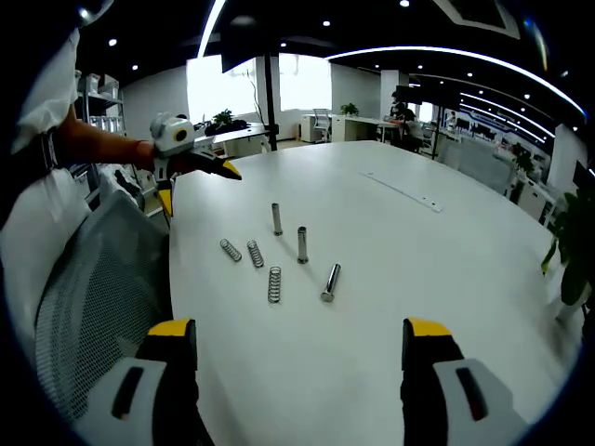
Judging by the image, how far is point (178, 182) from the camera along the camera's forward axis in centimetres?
63.4

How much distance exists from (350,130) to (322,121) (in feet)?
2.92

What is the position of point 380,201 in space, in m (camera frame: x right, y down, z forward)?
(0.194, -0.072, 0.445)

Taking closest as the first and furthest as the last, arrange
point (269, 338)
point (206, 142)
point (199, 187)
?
point (269, 338)
point (199, 187)
point (206, 142)

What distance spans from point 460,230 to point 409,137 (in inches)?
164.42

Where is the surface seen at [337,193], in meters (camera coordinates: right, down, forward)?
(0.090, -0.092, 0.477)

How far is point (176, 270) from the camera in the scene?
10.80 inches

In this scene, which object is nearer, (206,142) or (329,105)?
(206,142)

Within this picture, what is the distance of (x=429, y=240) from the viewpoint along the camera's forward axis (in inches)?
12.52

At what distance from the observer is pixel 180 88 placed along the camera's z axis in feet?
9.18

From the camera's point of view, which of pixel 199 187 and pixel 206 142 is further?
pixel 206 142

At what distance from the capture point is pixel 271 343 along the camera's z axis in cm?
18.8

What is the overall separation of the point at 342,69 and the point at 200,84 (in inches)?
154.30

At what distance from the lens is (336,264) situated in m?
0.27

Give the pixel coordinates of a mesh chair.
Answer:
[93, 279]

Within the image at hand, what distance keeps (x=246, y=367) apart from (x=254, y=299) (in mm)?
92

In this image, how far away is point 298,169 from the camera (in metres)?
0.63

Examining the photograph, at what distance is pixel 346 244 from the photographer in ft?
1.05
